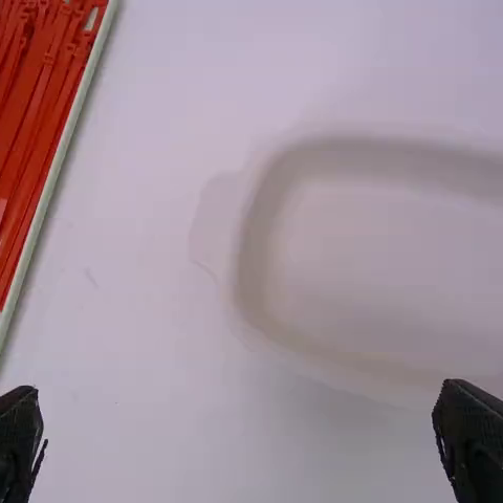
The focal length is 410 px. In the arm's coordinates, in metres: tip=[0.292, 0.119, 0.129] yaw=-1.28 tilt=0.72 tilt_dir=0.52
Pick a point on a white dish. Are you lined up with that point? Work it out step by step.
White dish: pixel (394, 262)
Where the gripper would land if it went straight down: (294, 376)
Error right in the picture ≈ 0.065 m
Error up in the picture ≈ 0.067 m
Picture right, in the arm's axes = (cos(yaw), sin(yaw)) = (cos(-1.28), sin(-1.28)) = (0.287, -0.958)
Picture up, in the arm's axes = (-sin(yaw), cos(yaw)) = (0.958, 0.287)
Move = error right · picture right + error up · picture up = 0.065 · (0.287, -0.958) + 0.067 · (0.958, 0.287) = (0.083, -0.043) m
Target = tip + move = (0.292, 0.119) + (0.083, -0.043) = (0.375, 0.076) m
Length of the move = √(0.083² + (-0.043)²) = 0.093 m
Lined up (within 0.02 m)? 0.093 ≥ 0.02, so no
